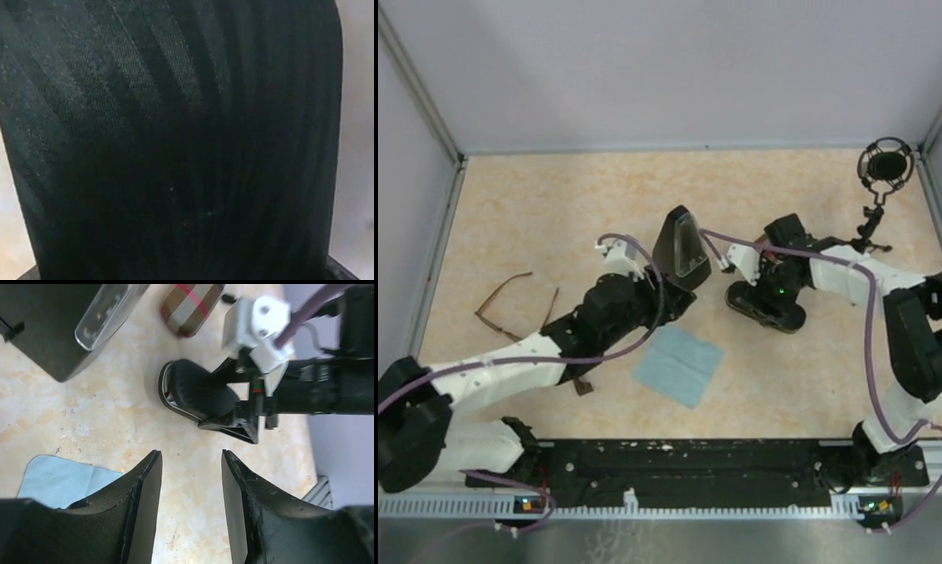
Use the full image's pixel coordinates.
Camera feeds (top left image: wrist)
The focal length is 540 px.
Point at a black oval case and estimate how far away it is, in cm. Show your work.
Position in the image: (168, 157)
Edges: (15, 181), (334, 181)
Size in pixels = 334 − 15 = 319 px
Actual size ≈ 6.0 cm
Depth = focal length × actual size ÷ size in pixels = 540 × 6.0 ÷ 319 = 10.2 cm
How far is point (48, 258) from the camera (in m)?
0.103
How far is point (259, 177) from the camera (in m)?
0.097
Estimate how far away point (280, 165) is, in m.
0.097
